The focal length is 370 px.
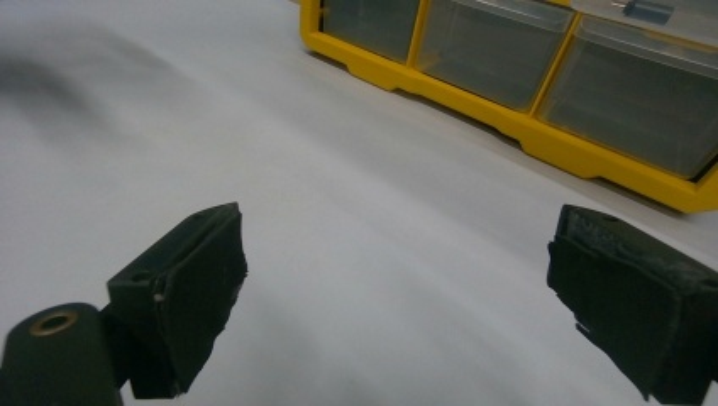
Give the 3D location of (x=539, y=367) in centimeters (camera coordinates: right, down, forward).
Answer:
(8.0, 7.4, 16.2)

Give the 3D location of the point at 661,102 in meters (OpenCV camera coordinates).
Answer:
(0.203, -0.067, 0.244)

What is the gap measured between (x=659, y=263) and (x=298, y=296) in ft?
0.460

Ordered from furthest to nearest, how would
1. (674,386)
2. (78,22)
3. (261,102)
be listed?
(78,22), (261,102), (674,386)

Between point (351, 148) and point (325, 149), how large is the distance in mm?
20

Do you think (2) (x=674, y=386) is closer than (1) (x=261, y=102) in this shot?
Yes

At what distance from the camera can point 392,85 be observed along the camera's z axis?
1.171ft

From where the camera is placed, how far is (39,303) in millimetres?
155

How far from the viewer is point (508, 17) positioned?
10.63 inches

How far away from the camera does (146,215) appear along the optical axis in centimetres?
20.0

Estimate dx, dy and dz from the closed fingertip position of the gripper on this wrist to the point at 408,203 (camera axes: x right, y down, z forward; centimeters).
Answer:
(2.4, -0.6, 12.4)

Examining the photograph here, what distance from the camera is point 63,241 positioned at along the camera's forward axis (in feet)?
0.593

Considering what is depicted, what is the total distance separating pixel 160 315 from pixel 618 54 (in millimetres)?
302

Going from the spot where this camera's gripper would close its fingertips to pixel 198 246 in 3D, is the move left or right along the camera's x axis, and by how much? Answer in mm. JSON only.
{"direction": "left", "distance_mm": 41}

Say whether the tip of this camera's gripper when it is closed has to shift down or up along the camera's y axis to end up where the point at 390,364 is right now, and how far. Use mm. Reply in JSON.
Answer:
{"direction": "down", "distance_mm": 62}

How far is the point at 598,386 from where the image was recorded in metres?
0.159

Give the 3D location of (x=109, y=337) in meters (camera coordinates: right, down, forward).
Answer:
(-0.043, 0.023, 0.063)

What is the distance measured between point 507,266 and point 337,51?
27.7 cm

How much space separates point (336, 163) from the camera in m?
0.261

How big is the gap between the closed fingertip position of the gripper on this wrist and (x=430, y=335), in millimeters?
82

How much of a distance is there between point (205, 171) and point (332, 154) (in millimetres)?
87

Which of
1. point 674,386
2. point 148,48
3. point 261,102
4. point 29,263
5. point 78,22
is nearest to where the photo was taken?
point 674,386

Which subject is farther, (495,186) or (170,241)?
(495,186)

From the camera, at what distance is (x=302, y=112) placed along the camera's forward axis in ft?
1.014

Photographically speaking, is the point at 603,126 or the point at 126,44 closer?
the point at 603,126

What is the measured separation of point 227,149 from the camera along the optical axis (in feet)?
0.838

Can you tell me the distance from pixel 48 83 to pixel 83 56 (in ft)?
0.201
